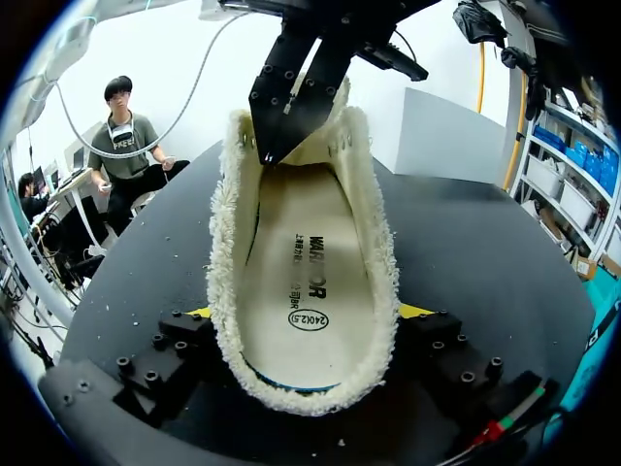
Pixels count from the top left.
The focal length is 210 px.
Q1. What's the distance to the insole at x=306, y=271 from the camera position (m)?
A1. roughly 0.107m

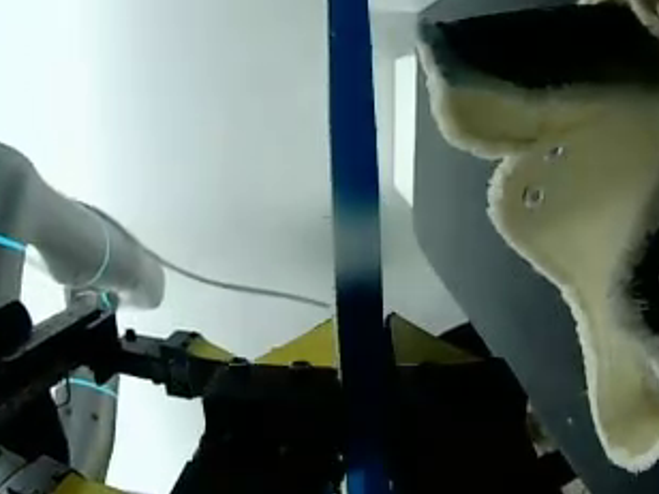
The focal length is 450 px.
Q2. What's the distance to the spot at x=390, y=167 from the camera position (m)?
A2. roughly 1.583m

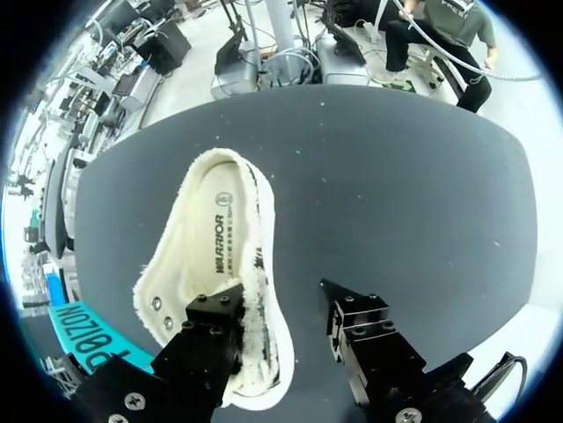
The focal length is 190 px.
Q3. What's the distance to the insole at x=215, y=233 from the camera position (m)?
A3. roughly 0.147m

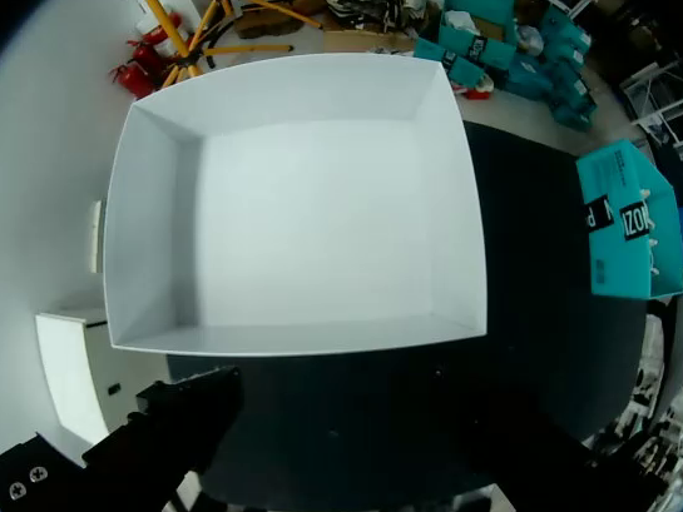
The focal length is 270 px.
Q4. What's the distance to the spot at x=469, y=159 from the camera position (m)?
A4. roughly 0.215m

